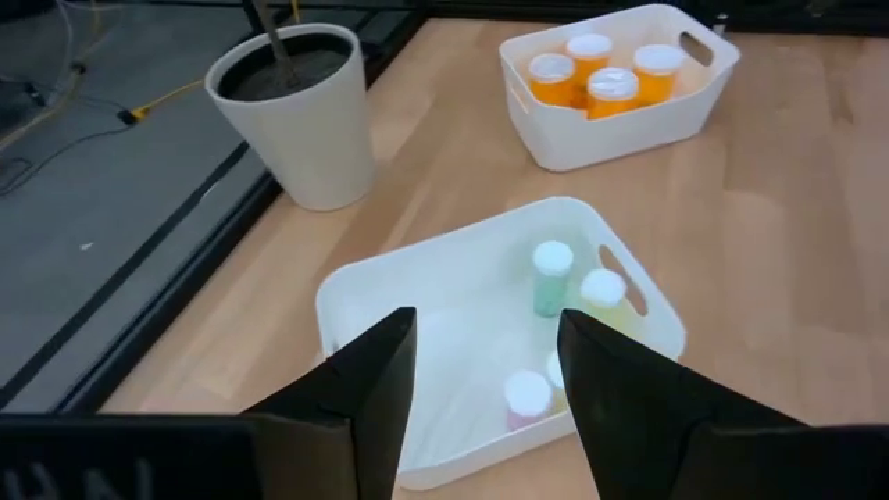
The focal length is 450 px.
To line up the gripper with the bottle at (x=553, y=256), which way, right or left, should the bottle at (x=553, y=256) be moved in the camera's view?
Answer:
Left.
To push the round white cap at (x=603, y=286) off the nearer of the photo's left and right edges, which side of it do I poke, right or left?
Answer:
Left.
